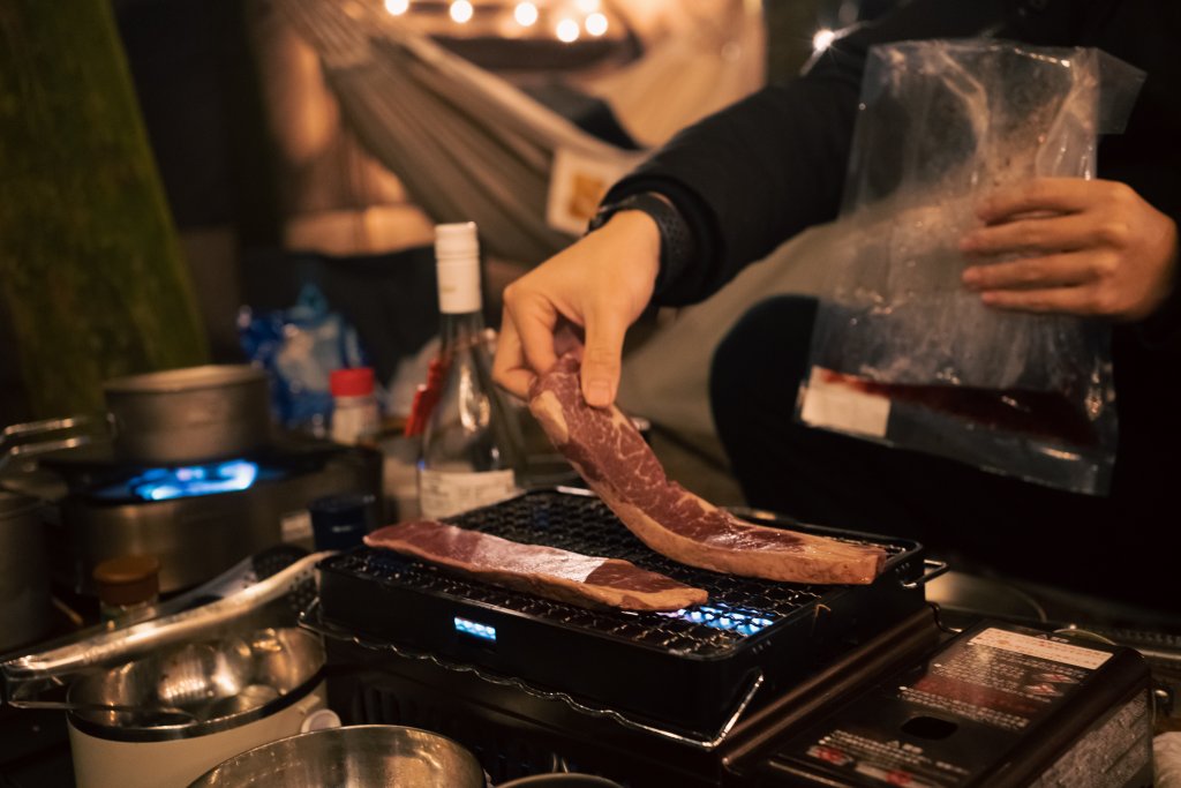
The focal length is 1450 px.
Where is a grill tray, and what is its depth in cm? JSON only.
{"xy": [618, 644], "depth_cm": 67.0}
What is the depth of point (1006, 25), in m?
1.081
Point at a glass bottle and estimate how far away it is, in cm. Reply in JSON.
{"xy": [465, 395], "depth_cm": 103.5}
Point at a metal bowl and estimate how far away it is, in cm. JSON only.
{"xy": [197, 687], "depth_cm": 82.0}
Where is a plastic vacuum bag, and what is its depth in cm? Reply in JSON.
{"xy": [917, 262], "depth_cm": 104.1}
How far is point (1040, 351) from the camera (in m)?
1.015
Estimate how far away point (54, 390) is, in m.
1.375
